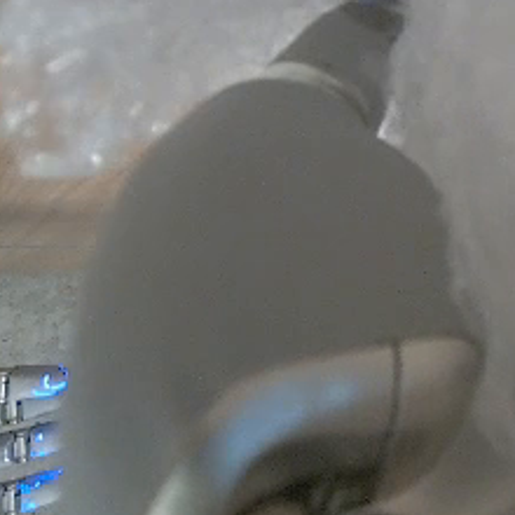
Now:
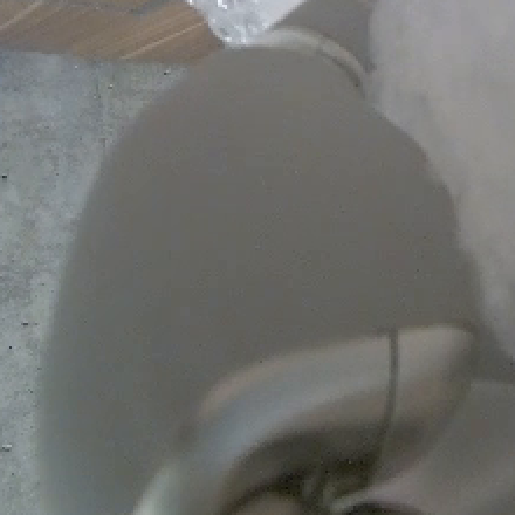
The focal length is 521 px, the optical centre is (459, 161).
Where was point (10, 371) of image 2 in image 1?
out of view
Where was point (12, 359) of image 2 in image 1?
out of view
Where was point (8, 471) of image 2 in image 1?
out of view
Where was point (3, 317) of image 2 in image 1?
out of view
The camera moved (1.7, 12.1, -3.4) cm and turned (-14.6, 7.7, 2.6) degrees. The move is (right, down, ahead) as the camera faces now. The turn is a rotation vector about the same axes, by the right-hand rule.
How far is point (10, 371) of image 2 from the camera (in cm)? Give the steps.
Match in image 1: out of view, so can't triangulate
Estimated depth ≈ 64.7 cm
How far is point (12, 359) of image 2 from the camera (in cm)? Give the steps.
Match in image 1: out of view, so can't triangulate
Estimated depth ≈ 65.0 cm
